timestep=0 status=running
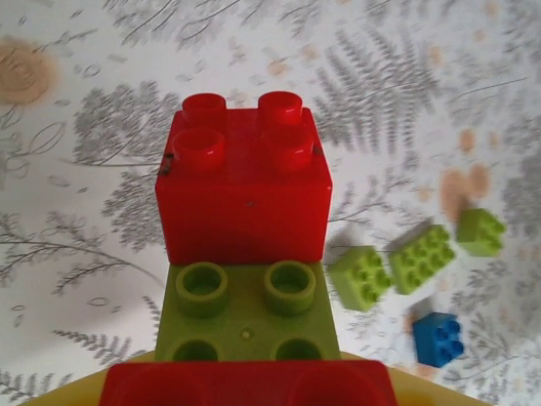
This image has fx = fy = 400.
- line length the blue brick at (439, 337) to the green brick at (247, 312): 0.263 m.
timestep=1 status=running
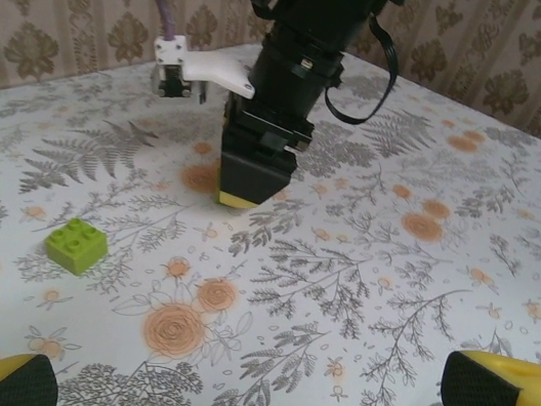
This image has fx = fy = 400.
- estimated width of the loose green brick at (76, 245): 0.038 m.
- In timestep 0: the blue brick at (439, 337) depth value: 0.289 m.
